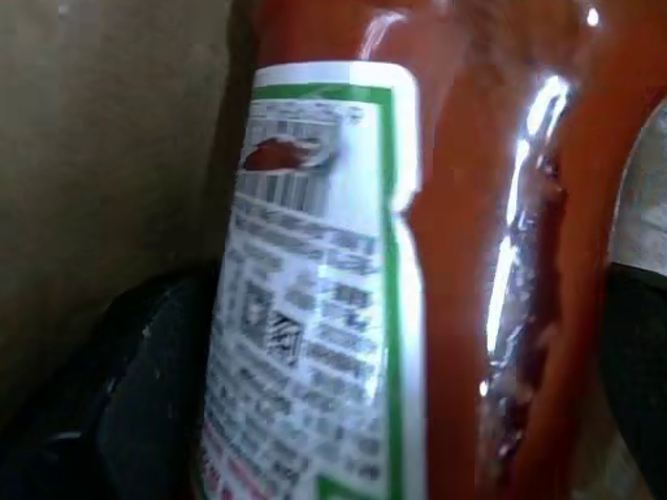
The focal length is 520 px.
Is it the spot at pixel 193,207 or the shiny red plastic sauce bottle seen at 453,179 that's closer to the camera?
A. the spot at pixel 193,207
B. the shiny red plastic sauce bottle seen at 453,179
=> B
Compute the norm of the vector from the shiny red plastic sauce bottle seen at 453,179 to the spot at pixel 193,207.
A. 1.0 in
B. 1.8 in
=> B
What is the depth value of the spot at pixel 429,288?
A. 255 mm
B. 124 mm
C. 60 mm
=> C
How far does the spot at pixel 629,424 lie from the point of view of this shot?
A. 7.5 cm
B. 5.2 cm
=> A
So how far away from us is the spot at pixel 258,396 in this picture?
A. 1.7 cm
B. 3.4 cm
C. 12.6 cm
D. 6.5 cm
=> D
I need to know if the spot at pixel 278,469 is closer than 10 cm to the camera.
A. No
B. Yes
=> B
